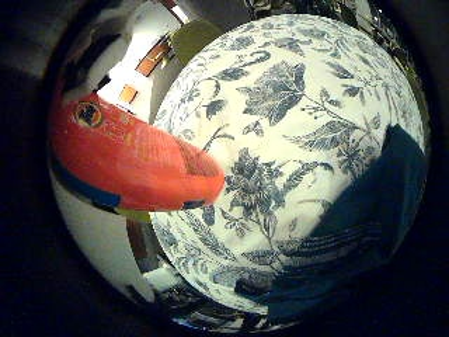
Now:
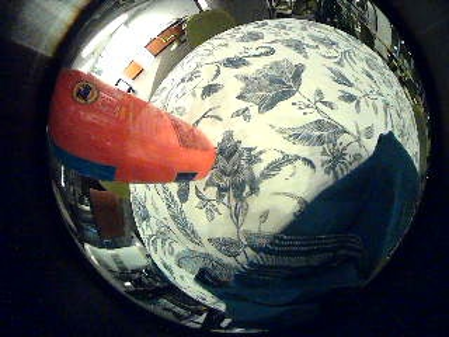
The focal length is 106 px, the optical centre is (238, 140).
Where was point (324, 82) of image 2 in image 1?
[327, 79]
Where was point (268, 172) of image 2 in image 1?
[291, 183]
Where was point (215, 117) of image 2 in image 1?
[226, 136]
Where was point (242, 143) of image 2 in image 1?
[259, 160]
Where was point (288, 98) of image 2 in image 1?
[296, 105]
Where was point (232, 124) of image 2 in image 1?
[245, 141]
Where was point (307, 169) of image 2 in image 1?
[327, 173]
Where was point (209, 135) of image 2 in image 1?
[224, 156]
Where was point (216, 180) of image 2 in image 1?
[241, 199]
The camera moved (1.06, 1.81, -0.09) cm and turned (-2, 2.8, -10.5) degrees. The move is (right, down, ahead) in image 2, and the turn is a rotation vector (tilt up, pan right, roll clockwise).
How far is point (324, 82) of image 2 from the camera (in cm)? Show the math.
In image 1: (327, 79)
Lens distortion: too large to triangulate
Depth by eye ≈ 11.7 cm
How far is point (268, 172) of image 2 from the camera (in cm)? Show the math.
In image 1: (291, 183)
Lens distortion: too large to triangulate
Depth by eye ≈ 10.7 cm
